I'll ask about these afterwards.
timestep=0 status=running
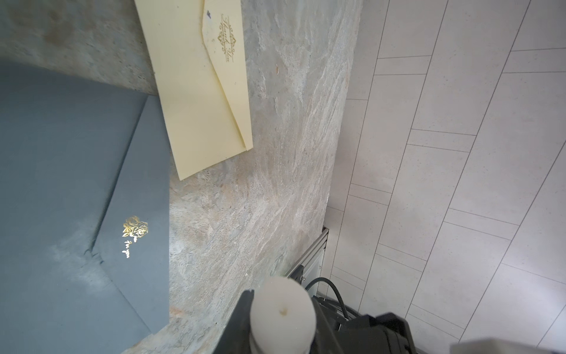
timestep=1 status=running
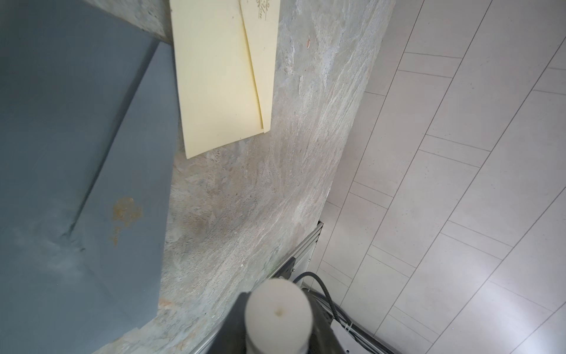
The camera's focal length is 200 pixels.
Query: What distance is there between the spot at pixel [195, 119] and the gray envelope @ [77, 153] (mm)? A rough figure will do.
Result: 71
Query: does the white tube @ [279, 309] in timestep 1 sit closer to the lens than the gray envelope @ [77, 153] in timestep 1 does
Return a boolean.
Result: true
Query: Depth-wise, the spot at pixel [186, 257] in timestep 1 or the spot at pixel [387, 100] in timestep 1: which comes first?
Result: spot at pixel [186, 257] in timestep 1
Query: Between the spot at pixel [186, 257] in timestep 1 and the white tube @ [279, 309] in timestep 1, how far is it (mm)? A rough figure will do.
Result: 166
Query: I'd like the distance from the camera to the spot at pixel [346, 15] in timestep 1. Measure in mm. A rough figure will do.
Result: 285
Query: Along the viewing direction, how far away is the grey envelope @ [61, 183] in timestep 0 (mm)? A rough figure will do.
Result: 127
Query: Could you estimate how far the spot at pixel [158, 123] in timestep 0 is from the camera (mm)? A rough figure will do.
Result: 165
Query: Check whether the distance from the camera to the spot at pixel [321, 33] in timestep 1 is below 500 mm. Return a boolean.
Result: true
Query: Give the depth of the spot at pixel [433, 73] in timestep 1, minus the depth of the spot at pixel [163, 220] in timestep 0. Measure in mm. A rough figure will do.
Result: 291
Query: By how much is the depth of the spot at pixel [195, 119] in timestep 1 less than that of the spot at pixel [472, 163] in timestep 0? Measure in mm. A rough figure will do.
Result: 330
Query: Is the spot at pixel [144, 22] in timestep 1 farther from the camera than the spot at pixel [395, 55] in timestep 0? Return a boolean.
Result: false
